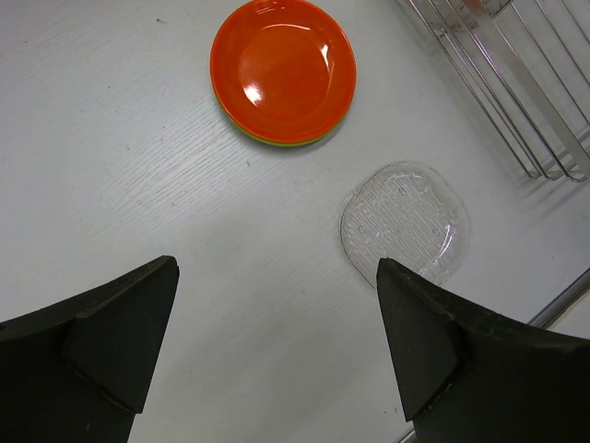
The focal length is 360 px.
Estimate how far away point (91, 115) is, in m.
0.37
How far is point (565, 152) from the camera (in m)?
0.44
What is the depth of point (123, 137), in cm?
37.4
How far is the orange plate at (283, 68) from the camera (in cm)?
37.5
